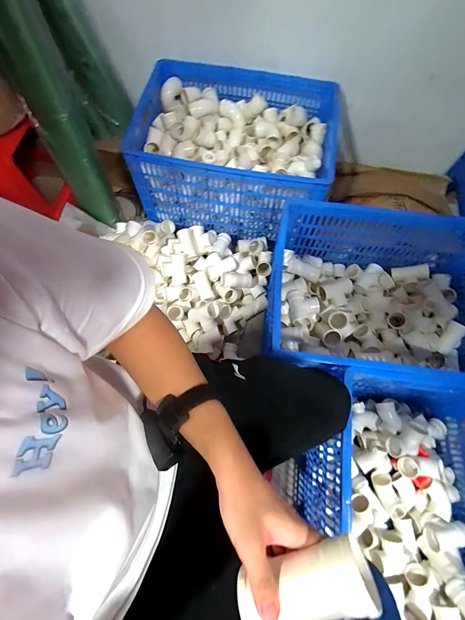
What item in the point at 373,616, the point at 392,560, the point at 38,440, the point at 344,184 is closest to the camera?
the point at 38,440

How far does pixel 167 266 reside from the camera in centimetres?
105.4

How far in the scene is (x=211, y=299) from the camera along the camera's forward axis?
1.082 metres

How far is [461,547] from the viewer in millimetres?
773

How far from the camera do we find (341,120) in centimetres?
109.8

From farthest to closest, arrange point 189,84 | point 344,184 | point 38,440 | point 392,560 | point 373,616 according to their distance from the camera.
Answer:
point 344,184 → point 189,84 → point 392,560 → point 373,616 → point 38,440

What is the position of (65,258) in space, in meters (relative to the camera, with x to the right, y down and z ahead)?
(-0.124, -0.038, 0.217)

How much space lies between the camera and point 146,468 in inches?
13.48

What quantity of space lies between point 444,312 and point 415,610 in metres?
0.798

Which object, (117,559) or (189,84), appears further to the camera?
(189,84)

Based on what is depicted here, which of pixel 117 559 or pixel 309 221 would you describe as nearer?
pixel 117 559

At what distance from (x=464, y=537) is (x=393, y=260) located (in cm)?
81.7

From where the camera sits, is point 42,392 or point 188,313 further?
point 188,313

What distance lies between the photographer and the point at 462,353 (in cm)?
89.9

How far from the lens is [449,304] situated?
0.942 metres

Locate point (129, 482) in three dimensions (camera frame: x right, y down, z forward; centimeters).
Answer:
(-10.6, 17.9, 30.2)

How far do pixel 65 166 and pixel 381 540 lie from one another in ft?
5.302

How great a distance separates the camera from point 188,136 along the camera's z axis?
3.341ft

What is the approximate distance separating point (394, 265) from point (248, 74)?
0.842 meters

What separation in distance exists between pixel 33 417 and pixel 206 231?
101.7 cm

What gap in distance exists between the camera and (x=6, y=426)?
167 millimetres

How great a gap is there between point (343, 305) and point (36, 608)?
0.937 metres

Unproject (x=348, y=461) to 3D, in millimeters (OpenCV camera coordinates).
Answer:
(237, 310, 599)
